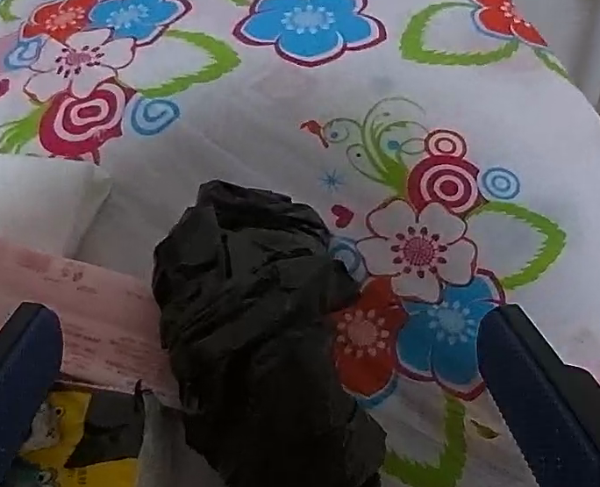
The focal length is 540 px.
Does the surface at (360, 480) sit beyond the 8.8in mark from the camera?
(a) No
(b) Yes
-> (a) No
How far off is the surface at (160, 364) from whoever took this picture?
(a) 3.3in
(b) 5.9in
-> (b) 5.9in
The surface at (414, 146): more than 6in from the lens or not?
(a) No
(b) Yes
-> (b) Yes
